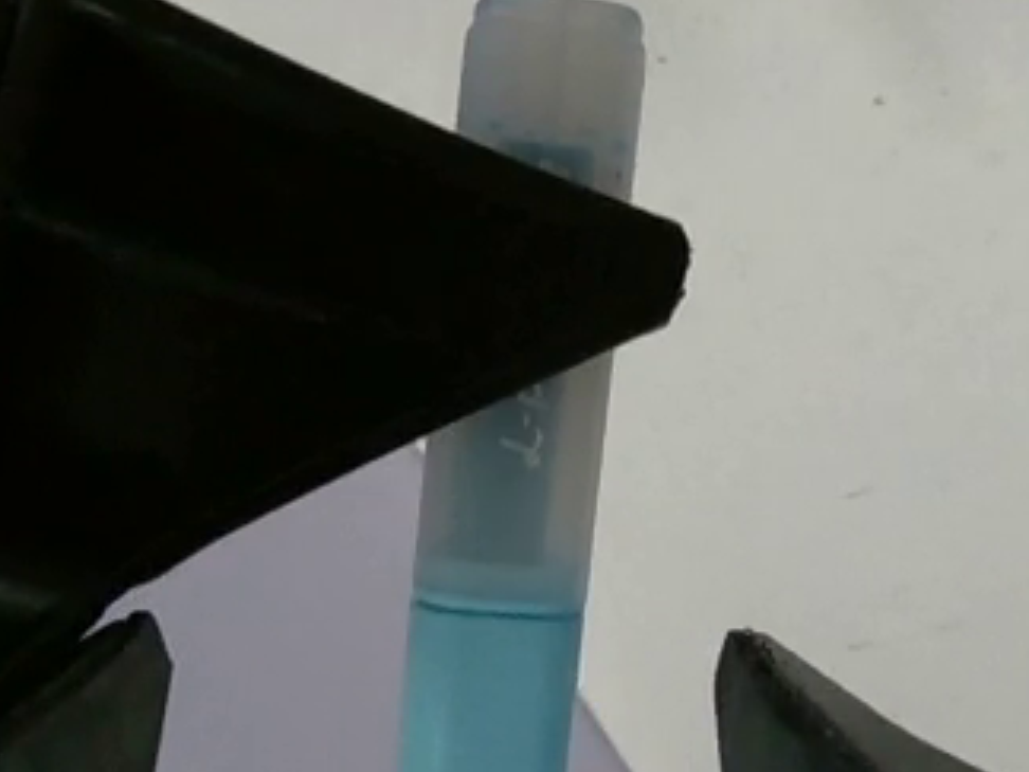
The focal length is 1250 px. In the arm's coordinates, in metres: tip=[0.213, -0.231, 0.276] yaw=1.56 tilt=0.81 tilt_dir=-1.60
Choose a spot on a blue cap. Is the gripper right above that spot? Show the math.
Blue cap: pixel (487, 706)
Where the gripper would land: (570, 554)
Gap right in the image ≈ 0.002 m
Gap up in the image ≈ -0.016 m
Image right, in the arm's axes = (cos(yaw), sin(yaw)) = (cos(1.56), sin(1.56)) = (0.011, 1.000)
Image up, in the arm's axes = (-sin(yaw), cos(yaw)) = (-1.000, 0.011)
Move = gap right · image right + gap up · image up = 0.002 · (0.011, 1.000) + (-0.016) · (-1.000, 0.011) = (0.016, 0.002) m
Target = tip + move = (0.213, -0.231) + (0.016, 0.002) = (0.229, -0.229) m
Distance to move = √(0.016² + 0.002²) = 0.016 m
Lined up (within 0.02 m)? 0.016 < 0.02, so yes
